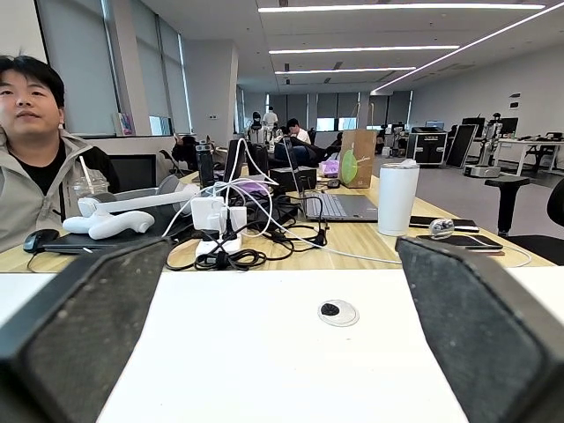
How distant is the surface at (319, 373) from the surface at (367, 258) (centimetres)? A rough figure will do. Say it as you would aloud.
Thirty-two centimetres.
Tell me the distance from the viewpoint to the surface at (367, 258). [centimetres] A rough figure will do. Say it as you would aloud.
Fifty-six centimetres.
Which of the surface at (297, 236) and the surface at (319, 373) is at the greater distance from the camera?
The surface at (297, 236).
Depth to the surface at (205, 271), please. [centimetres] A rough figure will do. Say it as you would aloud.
Fifty centimetres.
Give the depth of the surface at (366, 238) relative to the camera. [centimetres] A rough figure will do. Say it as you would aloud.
Sixty-seven centimetres.
